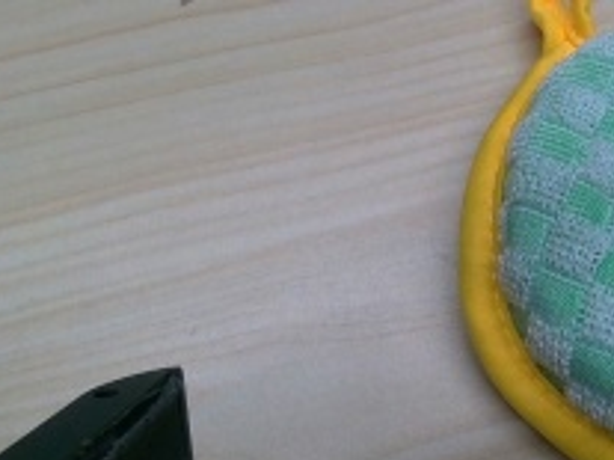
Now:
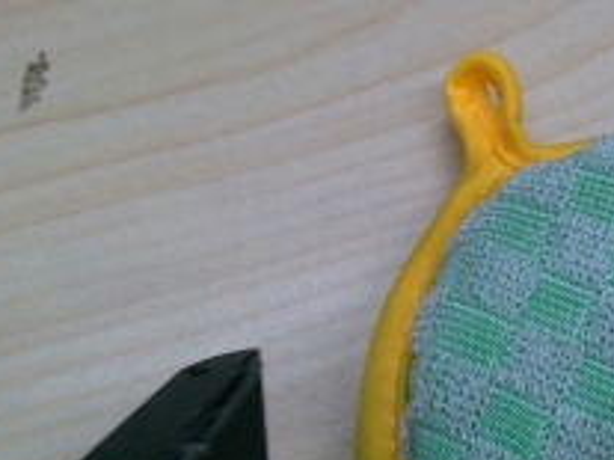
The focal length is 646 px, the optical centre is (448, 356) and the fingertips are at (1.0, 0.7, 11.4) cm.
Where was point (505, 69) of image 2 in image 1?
out of view
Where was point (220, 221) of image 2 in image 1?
[343, 91]
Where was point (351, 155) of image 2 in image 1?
[450, 46]
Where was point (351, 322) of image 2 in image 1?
[450, 169]
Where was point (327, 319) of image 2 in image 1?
[431, 166]
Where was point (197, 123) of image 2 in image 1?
[323, 18]
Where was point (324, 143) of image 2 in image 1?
[428, 37]
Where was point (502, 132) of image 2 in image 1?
[574, 22]
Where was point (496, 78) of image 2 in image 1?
out of view
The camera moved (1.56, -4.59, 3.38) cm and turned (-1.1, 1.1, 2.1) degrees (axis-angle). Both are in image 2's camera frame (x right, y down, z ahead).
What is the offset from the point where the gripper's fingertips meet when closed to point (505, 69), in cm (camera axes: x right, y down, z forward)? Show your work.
In image 1: out of view, so can't triangulate
Estimated depth ≈ 14.1 cm
Right of the camera = (x - centre x) · depth / focal length = (505 - 448) · 14.1 / 646 = 1.2 cm
Down from the camera = (y - centre y) · depth / focal length = (69 - 356) · 14.1 / 646 = -6.3 cm
Offset = (right, down, depth) - fingertips = (1.2, -6.3, 14.1) - (1.0, 0.7, 11.4) = (0.2, -7.0, 2.7) cm
Between the fingers? no
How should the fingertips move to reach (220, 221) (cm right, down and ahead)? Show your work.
In image 1: (343, 91)
Lens distortion: small
Corrected for the turn = (343, 91) rotated by (1.1, -1.1, -2.1) degrees = (319, 80)
Shift in y = 80 - 221 = -141 px
Pixels from centre = 80 - 356 = -276 px
Depth = (focal length · move down - pixels from centre · move ahead) / shift = (646 · (-4.59) - (-276) · 3.38) / (-141) = (-2965.14 - (-932.88)) / (-141) = -2032.26 / (-141) = 14.4 cm
Right of the camera = (x - centre x) · depth / focal length = (220 - 448) · 14.4 / 646 = -5.1 cm
Down from the camera = (y - centre y) · depth / focal length = (221 - 356) · 14.4 / 646 = -3.0 cm
Offset = (right, down, depth) - fingertips = (-5.1, -3.0, 14.4) - (1.0, 0.7, 11.4) = (-6.1, -3.7, 3.0) cm
Between the fingers? no
